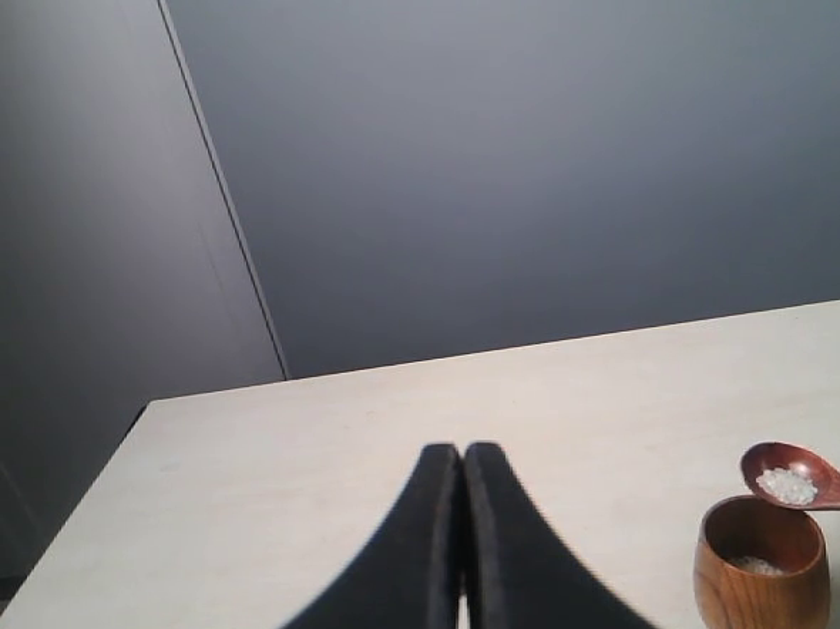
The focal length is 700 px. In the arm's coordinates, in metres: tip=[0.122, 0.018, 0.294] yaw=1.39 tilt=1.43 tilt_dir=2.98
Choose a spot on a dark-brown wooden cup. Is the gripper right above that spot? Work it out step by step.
Dark-brown wooden cup: at (758, 577)
Spot straight below the gripper: below the picture
Gap right in the picture: about 0.131 m
Gap up in the picture: about 0.175 m
Picture right, in the arm's axes = (cos(yaw), sin(yaw)) = (cos(1.39), sin(1.39)) = (0.180, 0.984)
Picture up, in the arm's axes = (-sin(yaw), cos(yaw)) = (-0.984, 0.180)
Move = gap right * picture right + gap up * picture up = 0.131 * (0.180, 0.984) + 0.175 * (-0.984, 0.180) = (-0.149, 0.160) m
Goal = tip + move = (0.122, 0.018) + (-0.149, 0.160) = (-0.027, 0.178) m
Distance to move = sqrt((-0.149)^2 + 0.160^2) = 0.219 m
Lined up (within 0.02 m)? 0.219 >= 0.02, so no
